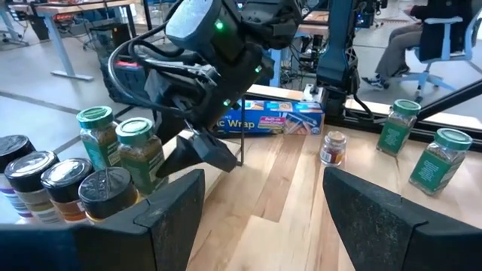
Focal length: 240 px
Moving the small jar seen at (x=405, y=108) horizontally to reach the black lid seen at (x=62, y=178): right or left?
Left
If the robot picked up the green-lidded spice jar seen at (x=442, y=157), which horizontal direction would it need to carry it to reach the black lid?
Left
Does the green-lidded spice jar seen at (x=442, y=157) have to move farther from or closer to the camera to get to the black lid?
Closer
